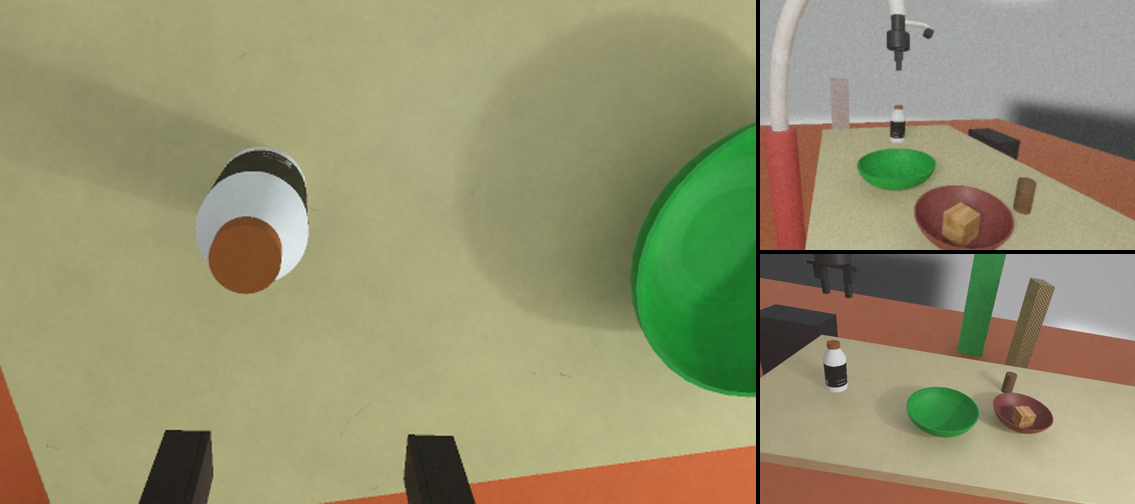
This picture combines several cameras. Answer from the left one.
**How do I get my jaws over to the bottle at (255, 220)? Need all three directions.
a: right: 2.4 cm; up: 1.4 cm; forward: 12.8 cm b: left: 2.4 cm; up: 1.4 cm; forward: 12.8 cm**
b

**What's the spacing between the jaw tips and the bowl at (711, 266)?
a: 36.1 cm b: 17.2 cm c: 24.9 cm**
a

